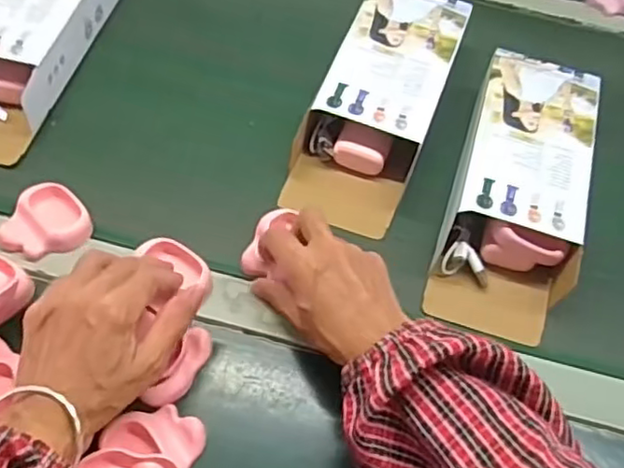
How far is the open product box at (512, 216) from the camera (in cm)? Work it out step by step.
Opposite edges: (563, 66), (486, 335)
True span: about 23.5 cm
Apparent span = sqrt((563 - 486)^2 + (335 - 66)^2) = 280 px
Focal length: about 630 px
Depth = focal length * true span / apparent span = 630 * 23.5 / 280 = 52.9 cm
